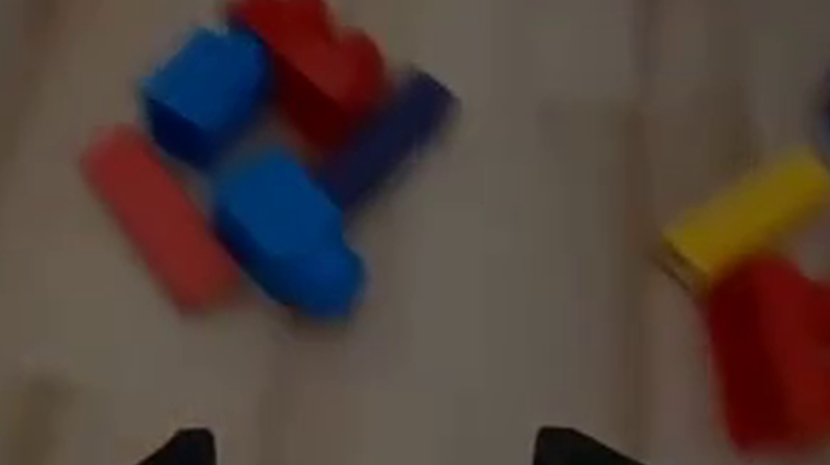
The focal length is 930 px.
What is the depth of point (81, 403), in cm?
32.4
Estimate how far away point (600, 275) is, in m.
0.356
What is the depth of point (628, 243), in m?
0.362
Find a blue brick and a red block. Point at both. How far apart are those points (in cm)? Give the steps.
Blue brick: pixel (212, 84), depth ~ 34.5 cm
Red block: pixel (146, 201), depth ~ 34.3 cm
Gap in the image plane ~ 5.0 cm
Depth gap = 34.5 - 34.3 = 0.2 cm
Distance = sqrt(gap in the image plane**2 + depth gap**2) = sqrt(5.0**2 + 0.2**2) = 5.0 cm
